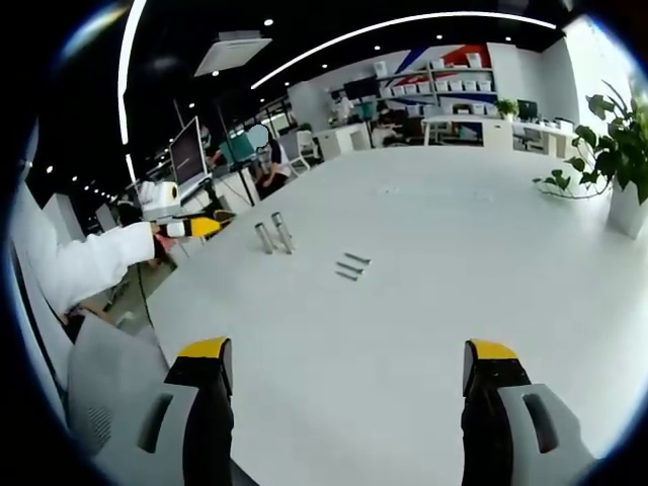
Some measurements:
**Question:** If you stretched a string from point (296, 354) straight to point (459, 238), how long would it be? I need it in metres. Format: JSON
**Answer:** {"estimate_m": 0.296}

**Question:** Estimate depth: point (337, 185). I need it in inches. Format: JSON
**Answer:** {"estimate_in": 26.6}

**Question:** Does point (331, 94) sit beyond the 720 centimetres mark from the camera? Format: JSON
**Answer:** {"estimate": false}

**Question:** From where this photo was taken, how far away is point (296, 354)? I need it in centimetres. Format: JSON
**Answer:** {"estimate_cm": 22.5}

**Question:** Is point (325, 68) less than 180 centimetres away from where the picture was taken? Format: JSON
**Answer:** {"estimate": false}

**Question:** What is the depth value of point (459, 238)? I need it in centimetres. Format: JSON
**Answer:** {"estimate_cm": 31.2}

